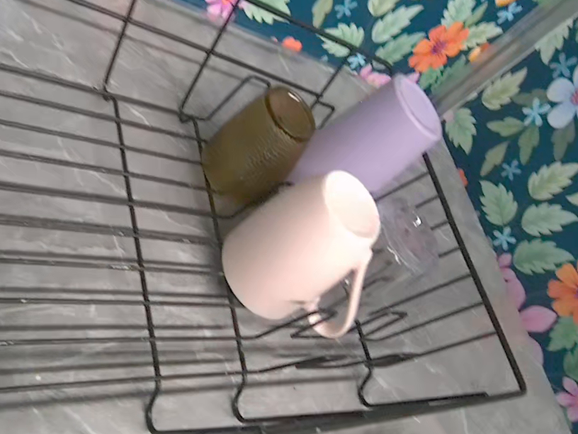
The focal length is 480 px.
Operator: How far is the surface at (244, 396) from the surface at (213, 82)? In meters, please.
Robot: 0.324 metres
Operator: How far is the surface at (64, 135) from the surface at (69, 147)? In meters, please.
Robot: 0.011 metres
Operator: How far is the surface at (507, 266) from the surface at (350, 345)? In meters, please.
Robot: 0.470 metres
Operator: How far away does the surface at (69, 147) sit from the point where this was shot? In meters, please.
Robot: 0.366 metres
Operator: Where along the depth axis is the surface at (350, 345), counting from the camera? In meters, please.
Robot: 0.482 metres
